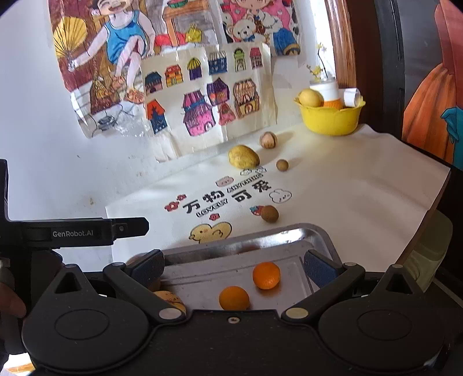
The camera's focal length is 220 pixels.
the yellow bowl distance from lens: 49.0 centimeters
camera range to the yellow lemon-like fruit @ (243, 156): 46.8 centimeters
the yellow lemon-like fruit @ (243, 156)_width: 6.7 centimeters
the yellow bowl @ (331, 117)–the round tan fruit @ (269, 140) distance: 17.8 centimeters
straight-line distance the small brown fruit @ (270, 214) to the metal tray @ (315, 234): 8.5 centimeters
